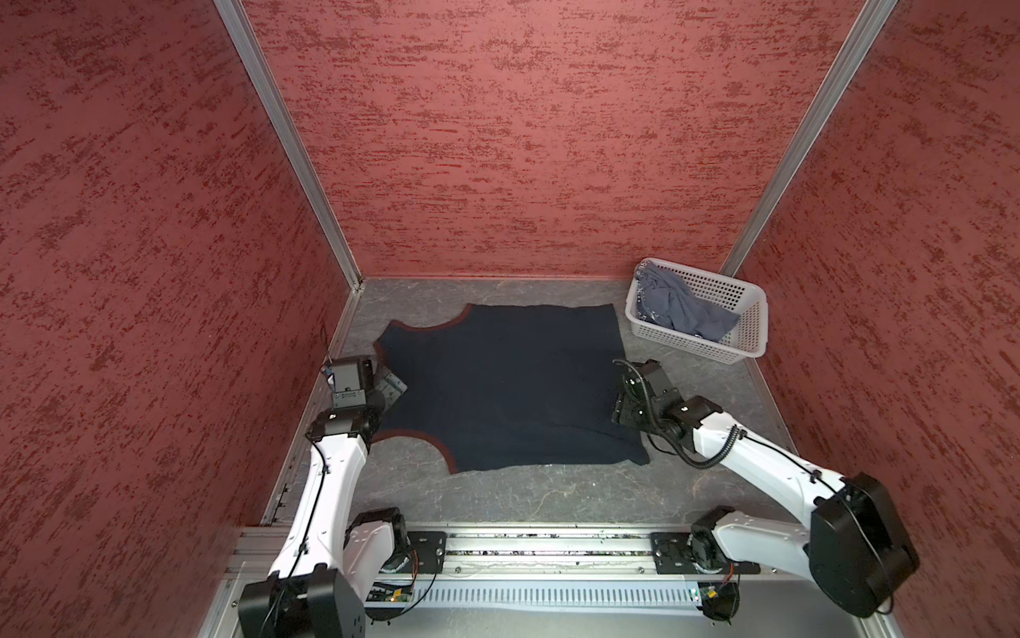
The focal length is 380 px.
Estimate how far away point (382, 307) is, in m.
1.168
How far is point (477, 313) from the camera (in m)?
1.146
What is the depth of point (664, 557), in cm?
74.6
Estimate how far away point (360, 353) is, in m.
1.060
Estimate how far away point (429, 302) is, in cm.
118.2
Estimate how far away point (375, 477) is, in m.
0.844
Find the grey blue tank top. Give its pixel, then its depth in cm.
(662, 297), 103.7 cm
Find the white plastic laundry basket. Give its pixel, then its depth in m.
(698, 311), 1.093 m
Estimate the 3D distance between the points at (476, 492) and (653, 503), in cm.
37.8
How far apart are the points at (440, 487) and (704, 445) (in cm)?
54.7
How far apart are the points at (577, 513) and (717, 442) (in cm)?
37.6
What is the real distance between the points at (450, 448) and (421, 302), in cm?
47.9
